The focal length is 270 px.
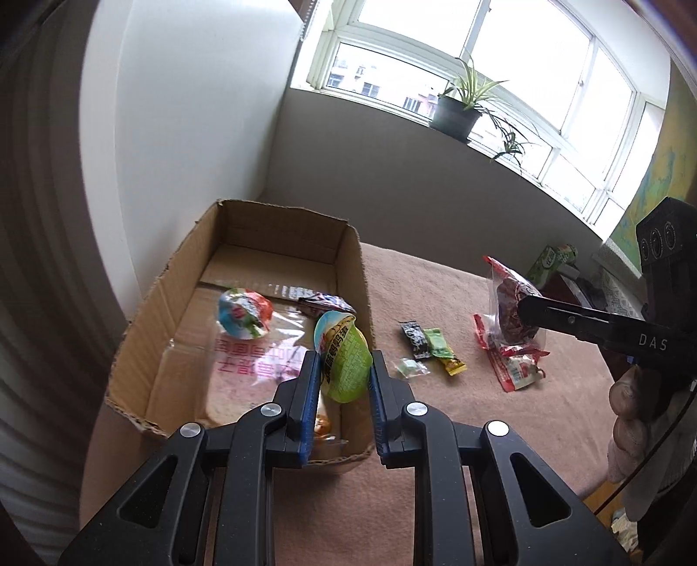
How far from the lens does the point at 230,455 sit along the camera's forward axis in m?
0.057

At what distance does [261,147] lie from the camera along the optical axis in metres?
0.557

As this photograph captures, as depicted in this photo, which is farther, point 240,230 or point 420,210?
point 420,210

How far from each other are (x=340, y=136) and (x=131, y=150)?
2.075 ft

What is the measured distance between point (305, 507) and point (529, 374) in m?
0.314

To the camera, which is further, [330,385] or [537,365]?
[537,365]

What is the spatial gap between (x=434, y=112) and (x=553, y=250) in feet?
2.389

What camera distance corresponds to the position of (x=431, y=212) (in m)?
0.823

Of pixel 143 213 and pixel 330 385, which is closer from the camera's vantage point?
pixel 330 385

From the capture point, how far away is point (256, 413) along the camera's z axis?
0.078 meters

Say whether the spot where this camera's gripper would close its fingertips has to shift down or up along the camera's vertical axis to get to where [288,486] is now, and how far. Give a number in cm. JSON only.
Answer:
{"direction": "down", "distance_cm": 10.4}

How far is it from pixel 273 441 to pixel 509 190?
3.220ft

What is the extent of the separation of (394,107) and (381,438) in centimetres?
156.3

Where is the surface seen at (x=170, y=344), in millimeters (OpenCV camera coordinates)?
(-151, 48, 195)

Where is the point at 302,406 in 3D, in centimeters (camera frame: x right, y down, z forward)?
(-1.4, 3.9, 8.2)

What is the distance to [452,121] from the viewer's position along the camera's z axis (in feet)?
2.078

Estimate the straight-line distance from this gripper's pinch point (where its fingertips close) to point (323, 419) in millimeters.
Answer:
57

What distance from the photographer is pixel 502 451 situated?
0.055 metres

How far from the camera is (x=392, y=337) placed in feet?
0.932

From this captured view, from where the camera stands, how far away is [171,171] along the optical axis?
21.6 centimetres

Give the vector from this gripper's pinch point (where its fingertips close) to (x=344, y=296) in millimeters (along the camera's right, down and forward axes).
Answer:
(1, -28, 146)

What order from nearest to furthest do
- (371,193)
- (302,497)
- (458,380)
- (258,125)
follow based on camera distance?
(302,497), (458,380), (258,125), (371,193)

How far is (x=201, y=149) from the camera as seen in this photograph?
0.269m

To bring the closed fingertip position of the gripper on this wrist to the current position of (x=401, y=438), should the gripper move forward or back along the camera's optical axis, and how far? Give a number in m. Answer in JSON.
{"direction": "back", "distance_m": 0.059}

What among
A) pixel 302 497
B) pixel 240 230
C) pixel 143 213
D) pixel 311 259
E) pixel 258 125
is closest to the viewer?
pixel 302 497

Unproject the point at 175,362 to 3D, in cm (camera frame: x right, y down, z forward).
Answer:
(-13.9, 6.1, 18.6)

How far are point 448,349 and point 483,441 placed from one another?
0.233 m
